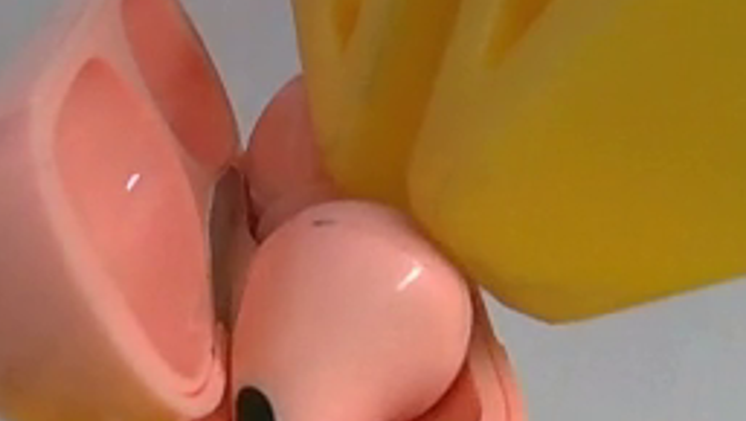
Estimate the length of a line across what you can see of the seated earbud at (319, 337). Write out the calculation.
Real size: about 1.4 cm
Edge pixels: (236, 324), (463, 362)
Size in pixels = sqrt((463 - 236)^2 + (362 - 324)^2) = 230 px
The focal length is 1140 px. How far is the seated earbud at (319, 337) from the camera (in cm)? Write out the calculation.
Depth = focal length * real size / size in pixels = 1140 * 1.4 / 230 = 6.9 cm
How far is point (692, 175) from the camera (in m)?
0.064
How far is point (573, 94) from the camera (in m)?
0.062
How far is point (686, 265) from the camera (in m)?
0.068
